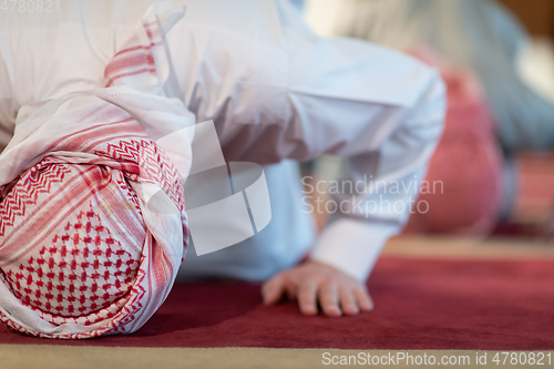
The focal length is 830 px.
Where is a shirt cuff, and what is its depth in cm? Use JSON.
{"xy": [352, 246], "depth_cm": 95.0}
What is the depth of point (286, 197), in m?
1.130
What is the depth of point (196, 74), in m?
0.764
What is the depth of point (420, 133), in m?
0.928
